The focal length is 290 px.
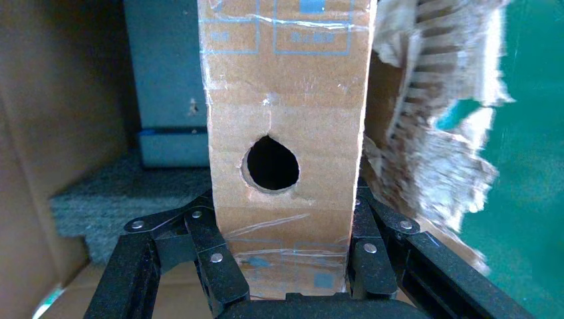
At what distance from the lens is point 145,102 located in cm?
37.3

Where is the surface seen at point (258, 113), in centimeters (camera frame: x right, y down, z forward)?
(-0.7, -1.4, 8.0)

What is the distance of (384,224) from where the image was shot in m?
0.103

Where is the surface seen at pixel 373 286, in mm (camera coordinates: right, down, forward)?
(23, 32, 75)

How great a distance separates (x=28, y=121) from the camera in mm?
282

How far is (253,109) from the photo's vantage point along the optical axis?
80 millimetres

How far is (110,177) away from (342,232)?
0.346m

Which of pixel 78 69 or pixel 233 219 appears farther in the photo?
pixel 78 69

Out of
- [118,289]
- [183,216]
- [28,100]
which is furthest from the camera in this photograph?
[28,100]

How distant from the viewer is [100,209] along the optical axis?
1.008ft

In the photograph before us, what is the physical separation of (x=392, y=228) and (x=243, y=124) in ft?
0.201

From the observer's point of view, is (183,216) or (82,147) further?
(82,147)

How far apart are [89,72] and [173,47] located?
0.108 meters

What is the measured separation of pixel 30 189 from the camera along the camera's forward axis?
284 mm

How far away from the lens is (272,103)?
0.079 meters

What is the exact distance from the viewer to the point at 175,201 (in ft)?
1.007

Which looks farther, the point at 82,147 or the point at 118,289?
the point at 82,147

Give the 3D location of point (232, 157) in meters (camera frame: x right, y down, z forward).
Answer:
(-0.015, -0.002, 0.086)

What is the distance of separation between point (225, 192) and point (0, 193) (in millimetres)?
289

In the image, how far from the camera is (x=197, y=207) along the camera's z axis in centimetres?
10.9

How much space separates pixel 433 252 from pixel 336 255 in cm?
2.9

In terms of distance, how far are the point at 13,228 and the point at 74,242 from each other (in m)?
0.075

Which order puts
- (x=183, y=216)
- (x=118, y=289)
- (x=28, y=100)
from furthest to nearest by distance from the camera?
1. (x=28, y=100)
2. (x=183, y=216)
3. (x=118, y=289)
